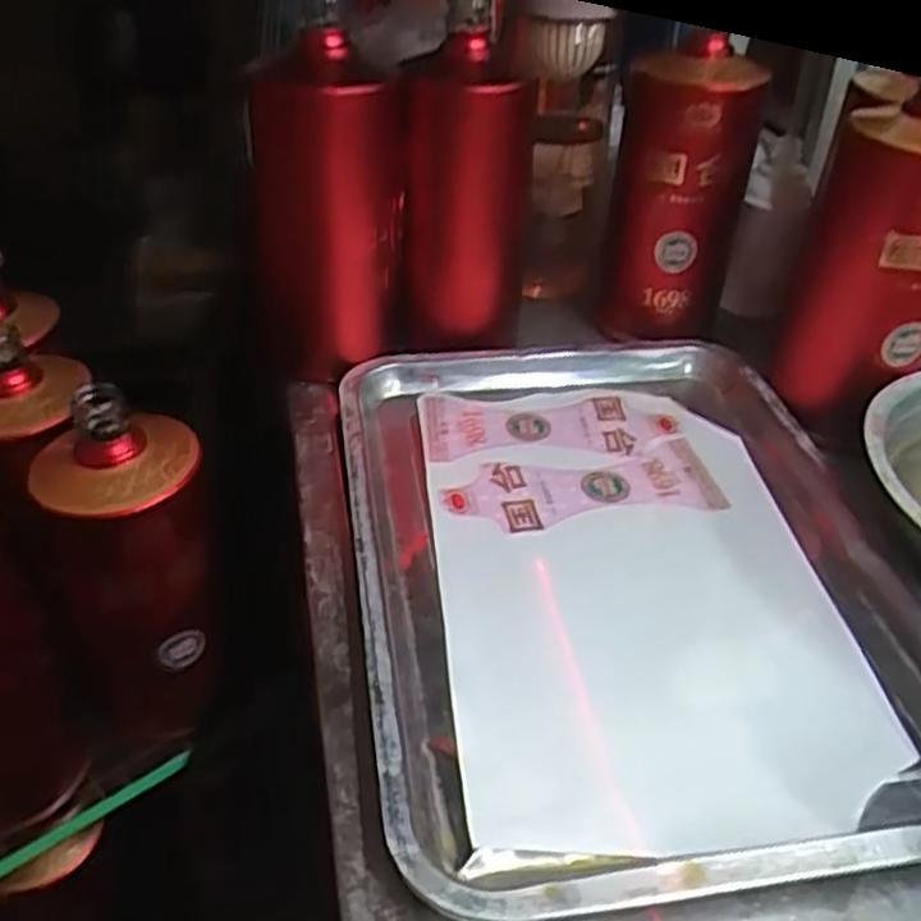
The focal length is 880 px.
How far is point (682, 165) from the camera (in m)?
0.53
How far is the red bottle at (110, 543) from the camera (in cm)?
46.6
